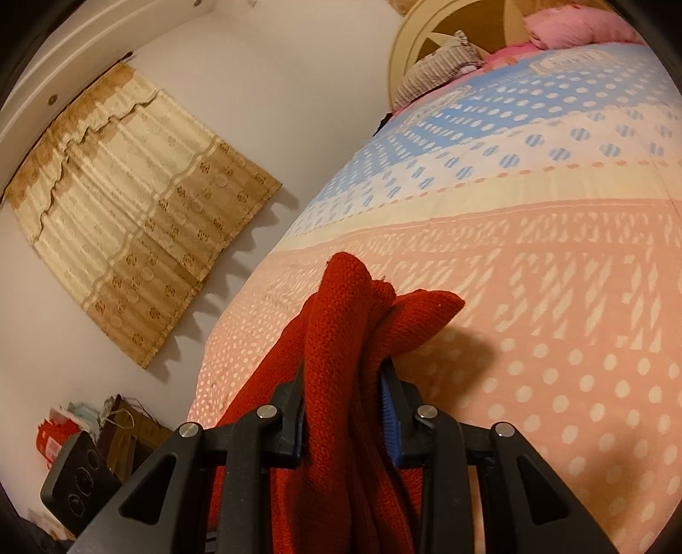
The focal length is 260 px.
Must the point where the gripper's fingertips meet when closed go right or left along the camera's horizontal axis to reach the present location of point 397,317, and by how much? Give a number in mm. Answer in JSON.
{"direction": "right", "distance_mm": 23}

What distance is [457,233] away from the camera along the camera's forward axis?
0.823 feet

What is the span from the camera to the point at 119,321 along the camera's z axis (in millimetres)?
1205

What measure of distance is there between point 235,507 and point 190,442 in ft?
0.10

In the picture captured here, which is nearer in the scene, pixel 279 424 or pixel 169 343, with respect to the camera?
pixel 279 424

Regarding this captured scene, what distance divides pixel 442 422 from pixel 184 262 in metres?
1.67

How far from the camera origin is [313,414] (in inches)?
3.16

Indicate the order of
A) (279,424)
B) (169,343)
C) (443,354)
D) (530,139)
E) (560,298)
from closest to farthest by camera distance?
1. (279,424)
2. (560,298)
3. (443,354)
4. (530,139)
5. (169,343)

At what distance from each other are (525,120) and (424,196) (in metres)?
0.24

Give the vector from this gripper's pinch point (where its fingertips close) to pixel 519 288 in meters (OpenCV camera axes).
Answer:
(0.129, -0.041, 0.034)

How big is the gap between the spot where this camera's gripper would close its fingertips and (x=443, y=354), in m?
0.09

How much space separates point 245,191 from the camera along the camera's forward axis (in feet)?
5.11

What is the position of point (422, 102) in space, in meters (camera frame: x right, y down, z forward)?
(0.386, -0.938, 0.986)

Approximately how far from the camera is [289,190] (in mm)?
1760

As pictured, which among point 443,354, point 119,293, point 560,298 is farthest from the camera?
point 119,293

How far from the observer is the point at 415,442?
2.72 inches

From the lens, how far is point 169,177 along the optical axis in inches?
50.07

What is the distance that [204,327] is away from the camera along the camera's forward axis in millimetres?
1543

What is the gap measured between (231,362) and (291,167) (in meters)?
1.66

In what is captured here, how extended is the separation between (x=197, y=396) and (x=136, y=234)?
1281 mm

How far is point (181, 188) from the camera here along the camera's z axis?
1.33 metres

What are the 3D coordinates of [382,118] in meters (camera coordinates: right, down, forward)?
(0.307, -1.402, 1.738)

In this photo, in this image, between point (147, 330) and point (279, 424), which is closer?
point (279, 424)

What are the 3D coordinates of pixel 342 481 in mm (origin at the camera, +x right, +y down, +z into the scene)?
(0, 67, 77)

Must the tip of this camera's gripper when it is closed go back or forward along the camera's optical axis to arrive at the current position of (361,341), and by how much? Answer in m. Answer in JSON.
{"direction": "back", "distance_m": 0.033}

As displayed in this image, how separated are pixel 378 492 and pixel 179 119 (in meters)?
2.04

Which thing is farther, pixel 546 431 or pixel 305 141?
pixel 305 141
